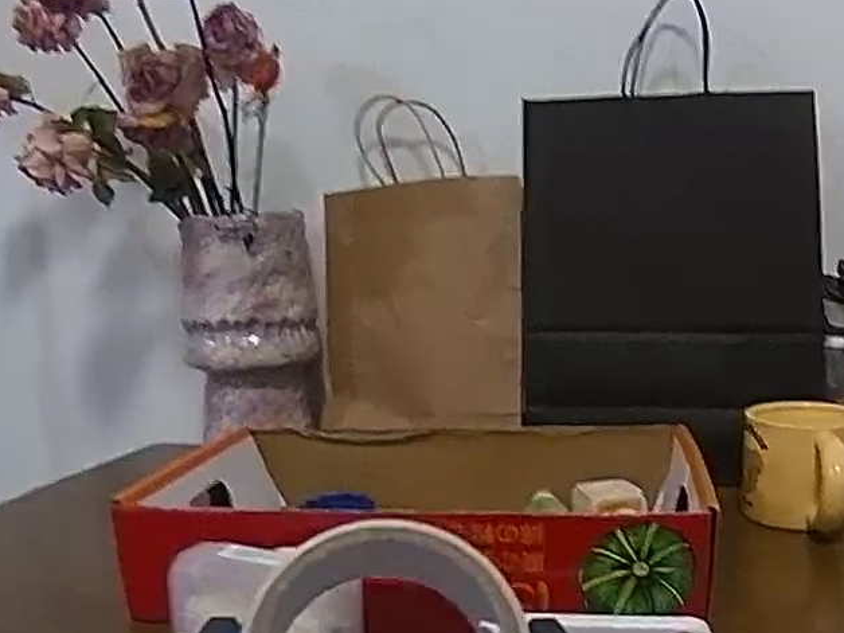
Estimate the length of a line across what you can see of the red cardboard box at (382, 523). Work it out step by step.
Physical size ~ 32.4 cm
Opposite edges: (113, 527), (715, 520)
Size in pixels = sqrt((715 - 113)**2 + (527 - 520)**2) = 602 px
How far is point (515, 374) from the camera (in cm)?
88.1
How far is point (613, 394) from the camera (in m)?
0.824
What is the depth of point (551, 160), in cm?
81.9
